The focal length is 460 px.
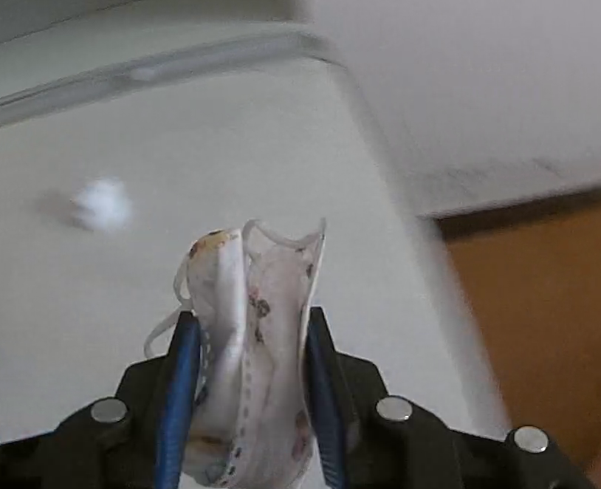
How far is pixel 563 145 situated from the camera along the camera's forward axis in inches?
34.38

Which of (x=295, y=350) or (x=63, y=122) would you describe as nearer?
(x=295, y=350)

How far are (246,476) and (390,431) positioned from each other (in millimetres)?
43

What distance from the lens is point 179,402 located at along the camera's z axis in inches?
3.28

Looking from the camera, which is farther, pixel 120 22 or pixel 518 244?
pixel 518 244

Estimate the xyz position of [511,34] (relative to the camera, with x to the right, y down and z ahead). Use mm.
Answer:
(361, -340, 640)

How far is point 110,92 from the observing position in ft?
1.10

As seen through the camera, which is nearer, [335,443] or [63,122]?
[335,443]

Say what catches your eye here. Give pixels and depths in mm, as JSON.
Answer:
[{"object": "table", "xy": [368, 146], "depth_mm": 276}, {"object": "crumpled printed wrapper", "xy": [257, 368], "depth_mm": 105}]

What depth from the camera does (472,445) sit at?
0.250 feet

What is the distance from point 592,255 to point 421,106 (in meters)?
0.64

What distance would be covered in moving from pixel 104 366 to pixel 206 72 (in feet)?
0.80

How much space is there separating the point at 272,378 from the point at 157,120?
0.25 metres

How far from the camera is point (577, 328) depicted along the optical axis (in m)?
0.87

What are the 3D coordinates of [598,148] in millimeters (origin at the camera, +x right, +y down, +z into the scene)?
(719, -212, 897)

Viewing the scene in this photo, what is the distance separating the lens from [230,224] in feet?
0.80

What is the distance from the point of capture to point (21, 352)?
20.1 cm

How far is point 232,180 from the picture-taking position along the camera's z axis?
0.869 ft
